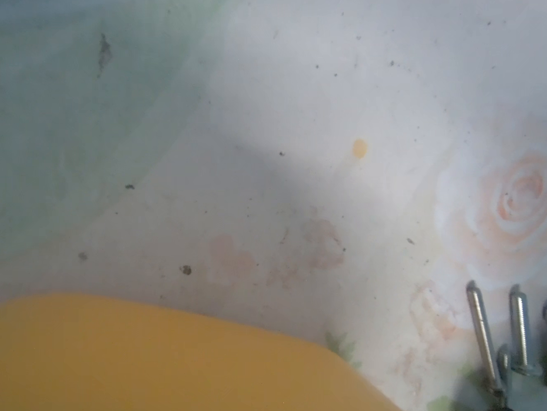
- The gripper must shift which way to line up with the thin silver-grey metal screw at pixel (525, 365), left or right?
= right
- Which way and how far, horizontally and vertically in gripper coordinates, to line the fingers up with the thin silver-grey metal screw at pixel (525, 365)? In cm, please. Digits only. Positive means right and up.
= (13, -3)
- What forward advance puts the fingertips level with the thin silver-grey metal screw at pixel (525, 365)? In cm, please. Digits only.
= 3
